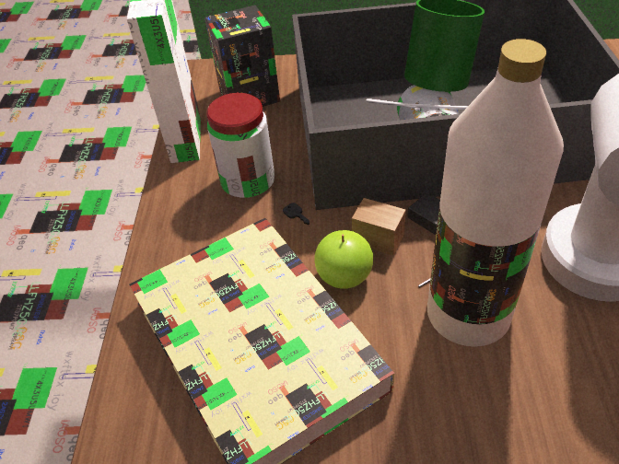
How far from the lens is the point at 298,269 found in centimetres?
66.7

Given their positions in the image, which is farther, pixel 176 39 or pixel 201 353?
pixel 176 39

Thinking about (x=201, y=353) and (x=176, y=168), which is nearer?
(x=201, y=353)

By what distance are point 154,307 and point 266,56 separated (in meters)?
0.401

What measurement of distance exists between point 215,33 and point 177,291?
0.370 meters

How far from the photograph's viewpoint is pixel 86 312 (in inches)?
69.24

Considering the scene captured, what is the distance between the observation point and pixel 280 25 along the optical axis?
120.2 cm

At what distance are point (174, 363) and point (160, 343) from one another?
0.063 metres

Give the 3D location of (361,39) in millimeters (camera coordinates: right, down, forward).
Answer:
(74, -274, 889)

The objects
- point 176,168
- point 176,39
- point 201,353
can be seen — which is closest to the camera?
point 201,353

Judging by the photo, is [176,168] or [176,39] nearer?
[176,39]

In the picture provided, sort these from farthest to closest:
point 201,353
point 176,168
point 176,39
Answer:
1. point 176,168
2. point 176,39
3. point 201,353

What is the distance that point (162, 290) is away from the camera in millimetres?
660

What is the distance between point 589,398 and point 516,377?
2.69 inches

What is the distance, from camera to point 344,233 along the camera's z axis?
0.668 m

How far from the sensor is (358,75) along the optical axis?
93.3 centimetres

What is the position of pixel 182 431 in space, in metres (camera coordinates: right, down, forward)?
(-0.119, 0.187, 0.591)

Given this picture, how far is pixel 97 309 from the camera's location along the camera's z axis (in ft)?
5.782

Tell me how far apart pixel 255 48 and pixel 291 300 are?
0.387 m

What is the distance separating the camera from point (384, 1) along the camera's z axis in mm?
1164

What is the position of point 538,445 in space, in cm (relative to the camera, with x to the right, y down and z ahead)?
(20.5, 19.1, 55.8)

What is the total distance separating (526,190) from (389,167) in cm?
27.6

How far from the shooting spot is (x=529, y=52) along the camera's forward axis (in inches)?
16.82
